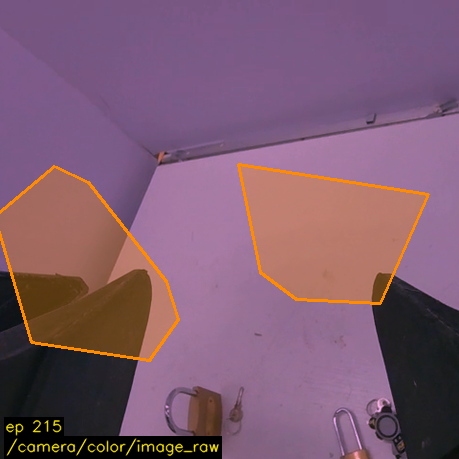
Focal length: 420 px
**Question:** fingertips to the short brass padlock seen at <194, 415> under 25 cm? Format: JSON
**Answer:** {"value": false}

